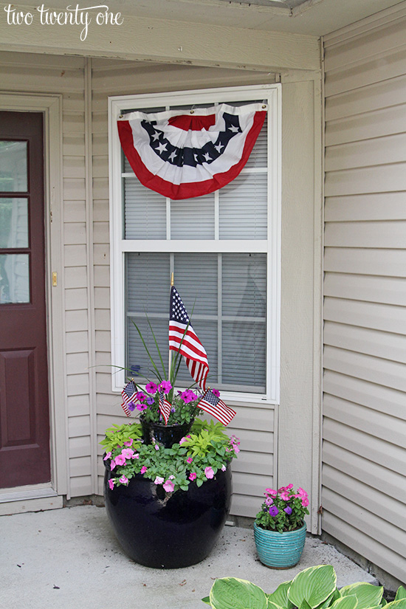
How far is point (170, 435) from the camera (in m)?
2.977
